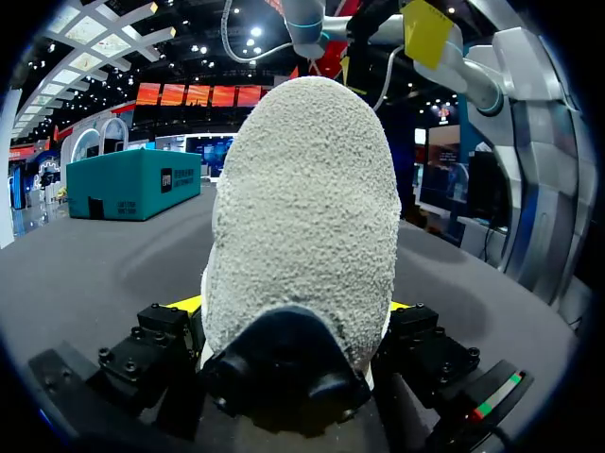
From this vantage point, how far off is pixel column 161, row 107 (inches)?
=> 168.1 in
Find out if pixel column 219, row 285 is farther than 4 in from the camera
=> No
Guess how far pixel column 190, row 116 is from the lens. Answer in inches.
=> 184.2 in
